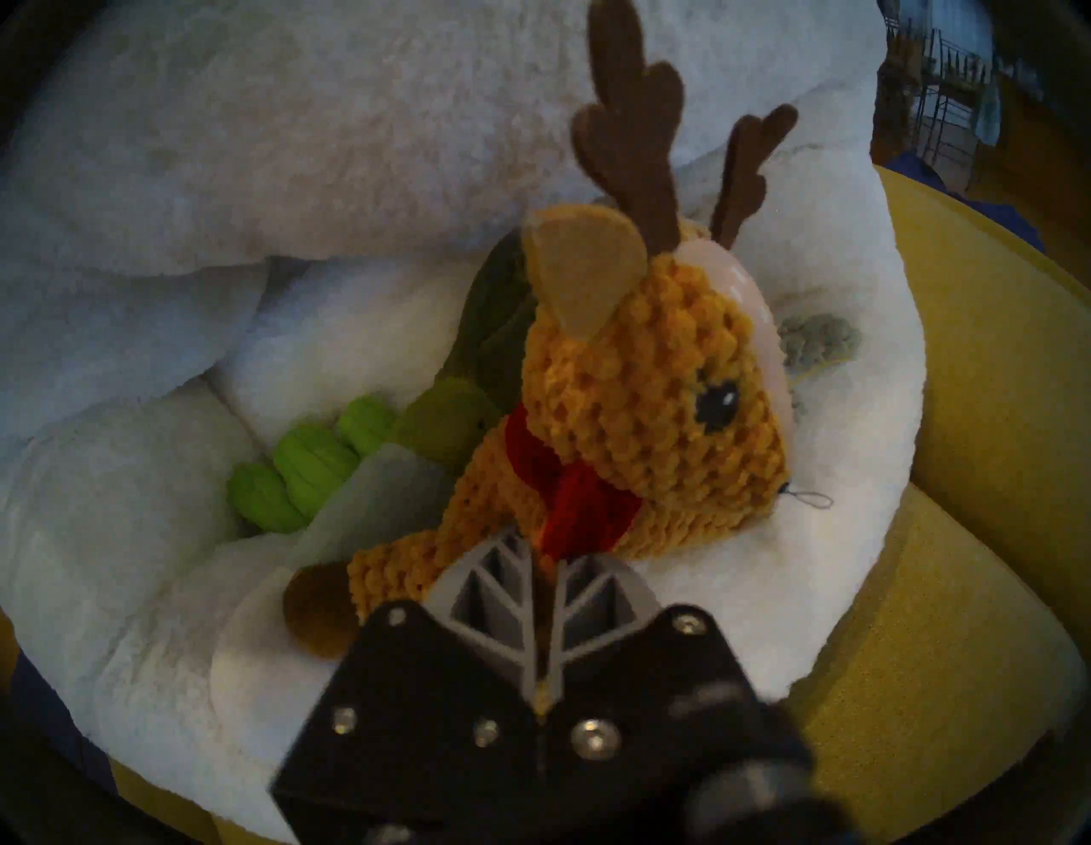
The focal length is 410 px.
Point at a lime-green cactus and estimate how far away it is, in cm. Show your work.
Location: (255, 485)
Edges: (240, 515), (286, 487)
Apparent size = sqrt((286 - 240)^2 + (515 - 487)^2) = 54 px
Actual size ≈ 2.5 cm
Distance = focal length * actual size / apparent size = 410 * 2.5 / 54 = 19.0 cm
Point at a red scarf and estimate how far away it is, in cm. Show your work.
Location: (593, 515)
Edges: (508, 459), (614, 544)
Apparent size = sqrt((614 - 508)^2 + (544 - 459)^2) = 136 px
Actual size ≈ 3.6 cm
Distance = focal length * actual size / apparent size = 410 * 3.6 / 136 = 10.9 cm
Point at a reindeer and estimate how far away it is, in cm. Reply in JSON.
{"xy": [645, 438], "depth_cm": 8.9}
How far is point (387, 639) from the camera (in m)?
0.073
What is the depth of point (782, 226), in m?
0.211
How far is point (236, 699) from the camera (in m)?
0.110
